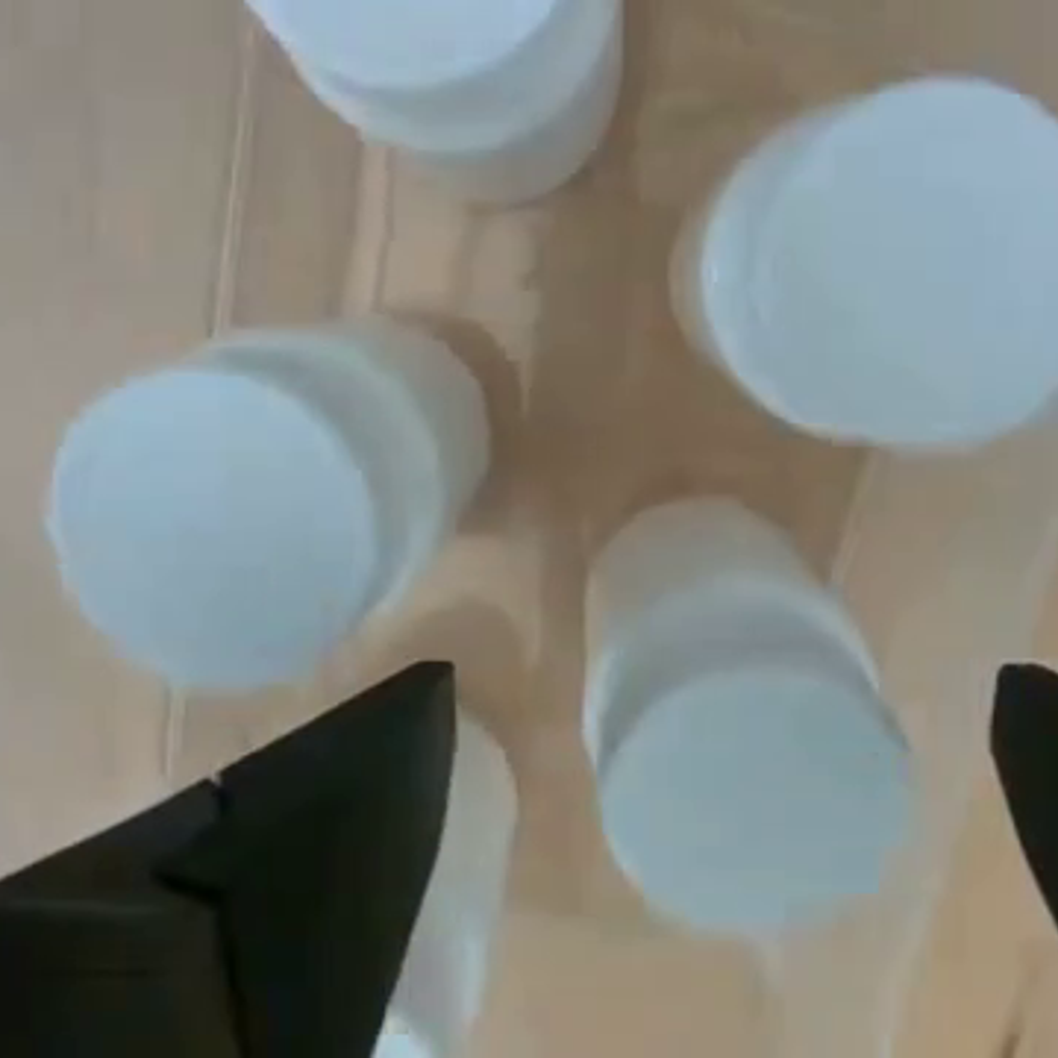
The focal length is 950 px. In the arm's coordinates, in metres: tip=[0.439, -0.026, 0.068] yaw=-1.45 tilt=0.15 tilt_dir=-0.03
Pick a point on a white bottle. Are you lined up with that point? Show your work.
White bottle: pixel (265, 474)
Spot straight below the gripper: (693, 702)
Gap right in the picture ≈ -0.047 m
Gap up in the picture ≈ 0.026 m
Picture right, in the arm's axes = (cos(yaw), sin(yaw)) = (cos(-1.45), sin(-1.45)) = (0.121, -0.993)
Picture up, in the arm's axes = (-sin(yaw), cos(yaw)) = (0.993, 0.121)
Move = gap right × picture right + gap up × picture up = -0.047 × (0.121, -0.993) + 0.026 × (0.993, 0.121) = (0.020, 0.050) m
Target = tip + move = (0.439, -0.026) + (0.020, 0.050) = (0.459, 0.024) m
Length of the move = √(0.020² + 0.050²) = 0.054 m
Lined up (within 0.02 m)? 0.054 ≥ 0.02, so no
